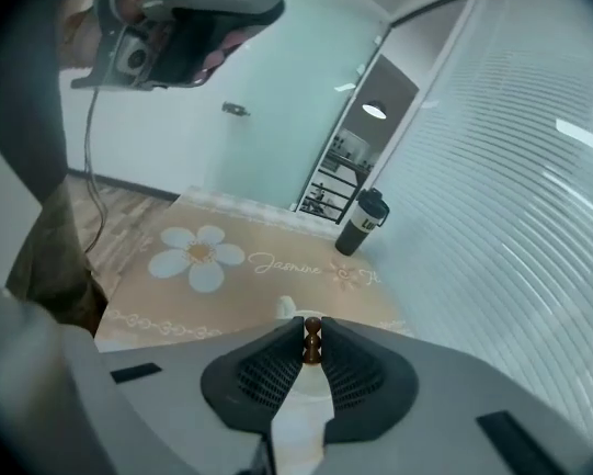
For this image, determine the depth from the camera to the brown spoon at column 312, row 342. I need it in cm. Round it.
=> Approximately 10 cm
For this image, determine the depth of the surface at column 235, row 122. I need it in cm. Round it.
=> Approximately 122 cm
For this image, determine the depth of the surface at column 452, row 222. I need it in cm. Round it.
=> Approximately 33 cm
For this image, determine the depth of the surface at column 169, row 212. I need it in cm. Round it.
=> Approximately 36 cm
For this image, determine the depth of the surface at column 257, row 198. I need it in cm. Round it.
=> Approximately 171 cm
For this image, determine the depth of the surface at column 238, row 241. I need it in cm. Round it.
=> Approximately 38 cm
